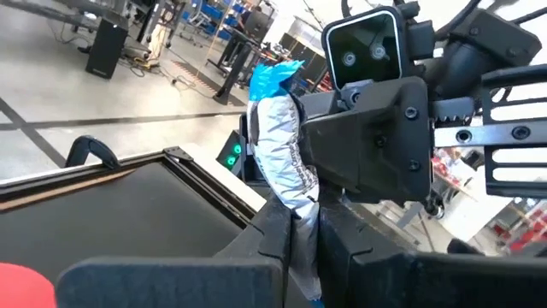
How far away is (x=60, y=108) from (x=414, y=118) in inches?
106.81

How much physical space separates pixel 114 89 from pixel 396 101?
3397 millimetres

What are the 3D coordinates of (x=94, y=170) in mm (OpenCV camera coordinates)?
(-347, 28, 526)

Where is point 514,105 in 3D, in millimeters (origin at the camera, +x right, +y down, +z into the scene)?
(111, -23, 127)

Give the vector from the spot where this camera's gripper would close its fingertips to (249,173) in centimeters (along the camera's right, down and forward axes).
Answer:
(-2.9, -0.6, 9.5)

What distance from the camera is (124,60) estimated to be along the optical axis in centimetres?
379.2

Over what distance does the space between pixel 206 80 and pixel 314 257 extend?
534.1cm

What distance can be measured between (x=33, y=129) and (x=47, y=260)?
196.5 centimetres

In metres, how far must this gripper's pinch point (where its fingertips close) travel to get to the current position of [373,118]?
0.05

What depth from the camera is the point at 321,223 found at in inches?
3.20

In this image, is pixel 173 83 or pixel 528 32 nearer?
pixel 528 32

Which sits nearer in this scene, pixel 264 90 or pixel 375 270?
pixel 375 270

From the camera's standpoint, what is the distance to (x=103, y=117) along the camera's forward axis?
2394 mm

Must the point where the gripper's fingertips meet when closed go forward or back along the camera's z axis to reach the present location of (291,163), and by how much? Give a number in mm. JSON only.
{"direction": "back", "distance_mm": 19}

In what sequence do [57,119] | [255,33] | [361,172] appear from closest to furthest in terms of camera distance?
[361,172], [57,119], [255,33]

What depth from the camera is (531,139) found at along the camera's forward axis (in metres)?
0.12

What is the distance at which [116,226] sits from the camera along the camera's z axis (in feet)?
1.51

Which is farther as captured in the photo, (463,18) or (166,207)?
(166,207)

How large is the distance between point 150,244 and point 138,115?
2616 millimetres

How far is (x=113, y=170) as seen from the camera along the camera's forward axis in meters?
0.56

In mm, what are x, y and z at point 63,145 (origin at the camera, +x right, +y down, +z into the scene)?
(-1424, -69, 1842)

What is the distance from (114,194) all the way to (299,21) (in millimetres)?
5009

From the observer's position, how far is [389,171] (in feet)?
0.41

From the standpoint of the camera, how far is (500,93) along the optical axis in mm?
133

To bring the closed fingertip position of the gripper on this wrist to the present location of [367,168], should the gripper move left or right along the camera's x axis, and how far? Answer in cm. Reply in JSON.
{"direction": "right", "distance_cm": 2.9}

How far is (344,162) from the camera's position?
0.11 meters

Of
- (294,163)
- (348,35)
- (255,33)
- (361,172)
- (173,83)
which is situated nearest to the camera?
(294,163)
